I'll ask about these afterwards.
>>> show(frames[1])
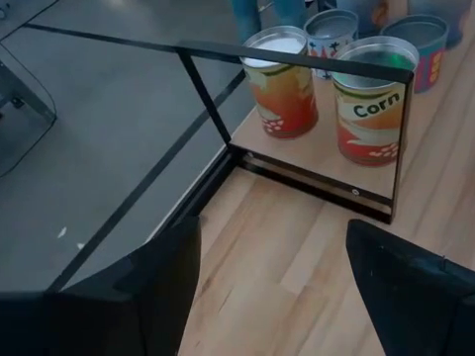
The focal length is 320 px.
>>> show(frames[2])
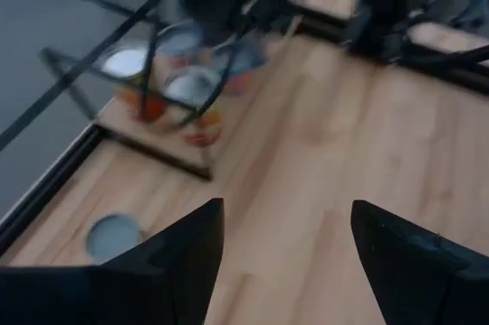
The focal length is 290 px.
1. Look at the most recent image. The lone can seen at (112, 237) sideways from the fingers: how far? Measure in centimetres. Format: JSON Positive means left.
{"left_cm": 20.5}
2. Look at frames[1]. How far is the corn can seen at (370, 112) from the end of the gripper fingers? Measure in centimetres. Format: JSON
{"result_cm": 18.9}
